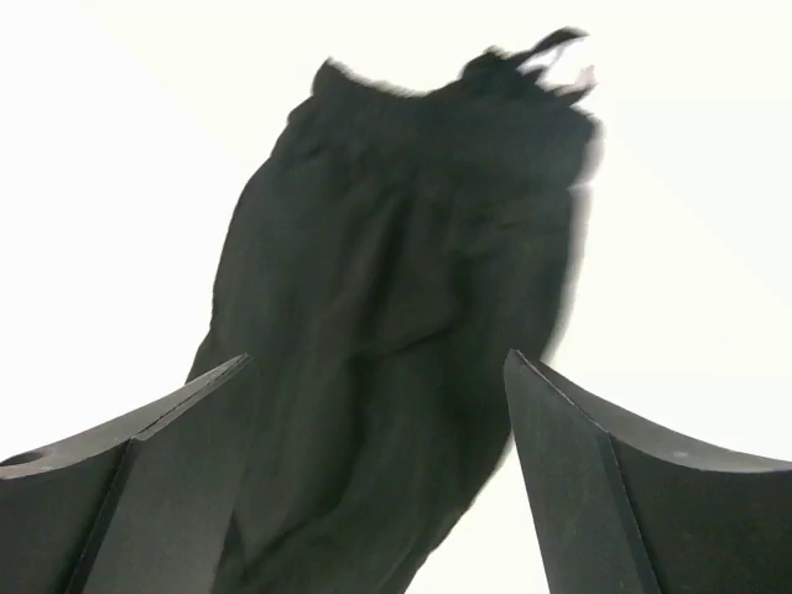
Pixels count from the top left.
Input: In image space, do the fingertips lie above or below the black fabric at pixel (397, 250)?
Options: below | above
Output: below
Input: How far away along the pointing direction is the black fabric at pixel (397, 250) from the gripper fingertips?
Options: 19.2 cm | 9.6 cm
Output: 9.6 cm
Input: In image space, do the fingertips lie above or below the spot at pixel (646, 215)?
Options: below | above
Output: below
